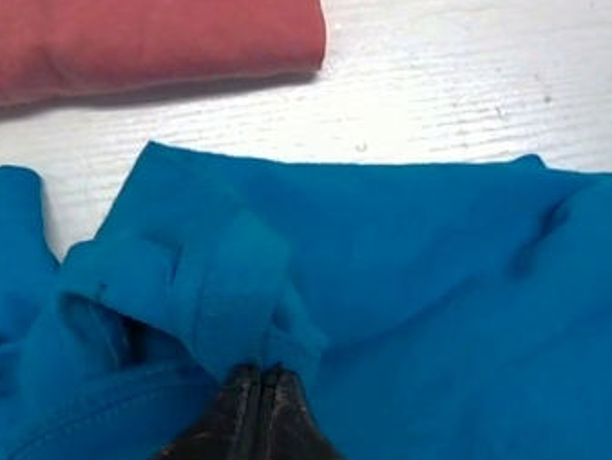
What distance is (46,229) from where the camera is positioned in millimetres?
243

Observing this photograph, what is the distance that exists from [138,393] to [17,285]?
7.4 centimetres

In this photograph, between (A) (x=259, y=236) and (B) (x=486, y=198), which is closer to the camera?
(A) (x=259, y=236)

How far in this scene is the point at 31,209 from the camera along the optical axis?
0.234 m

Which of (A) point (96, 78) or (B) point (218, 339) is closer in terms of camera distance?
(B) point (218, 339)

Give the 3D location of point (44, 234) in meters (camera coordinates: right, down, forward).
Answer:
(-0.087, 0.002, 0.236)

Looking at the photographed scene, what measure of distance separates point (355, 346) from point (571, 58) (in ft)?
0.418

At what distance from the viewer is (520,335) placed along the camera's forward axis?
23.3 centimetres

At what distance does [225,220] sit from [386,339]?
0.079m

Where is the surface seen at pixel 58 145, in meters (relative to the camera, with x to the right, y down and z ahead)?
(-0.085, -0.028, 0.245)

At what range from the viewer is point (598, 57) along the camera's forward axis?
260mm

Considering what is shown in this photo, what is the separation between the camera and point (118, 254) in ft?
0.594

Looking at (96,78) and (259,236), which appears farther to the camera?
(96,78)

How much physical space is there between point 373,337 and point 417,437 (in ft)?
0.119

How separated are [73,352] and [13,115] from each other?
0.321ft

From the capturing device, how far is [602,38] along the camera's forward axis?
261 mm

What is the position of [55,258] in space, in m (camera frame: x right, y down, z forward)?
(-0.085, 0.010, 0.240)

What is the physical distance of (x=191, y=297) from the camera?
6.72 inches

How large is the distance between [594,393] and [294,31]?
0.497 ft

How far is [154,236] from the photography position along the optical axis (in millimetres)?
190

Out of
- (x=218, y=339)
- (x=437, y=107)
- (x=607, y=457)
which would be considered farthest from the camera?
(x=437, y=107)

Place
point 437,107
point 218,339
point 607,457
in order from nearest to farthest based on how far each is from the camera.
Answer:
1. point 218,339
2. point 607,457
3. point 437,107

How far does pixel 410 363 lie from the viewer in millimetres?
235
